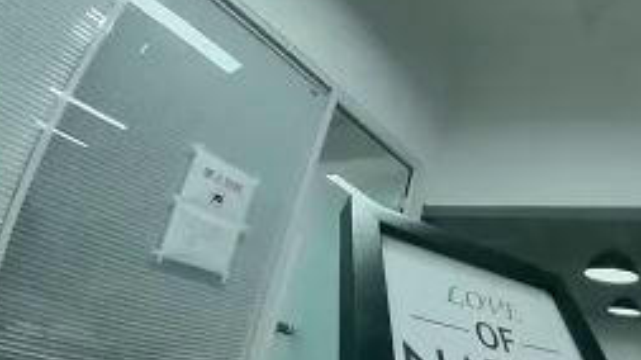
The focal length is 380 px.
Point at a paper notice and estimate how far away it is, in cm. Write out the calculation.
Location: (203, 211)
Endpoints: (193, 267), (226, 163)
Size in the image = √((226 - 193)² + (267 - 163)²) = 109 px
Physical size ≈ 43.0 cm
Depth = focal length × physical size / size in the image = 380 × 43.0 / 109 = 149.9 cm
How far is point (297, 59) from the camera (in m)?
1.69
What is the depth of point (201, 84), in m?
1.36
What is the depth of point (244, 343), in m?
1.59
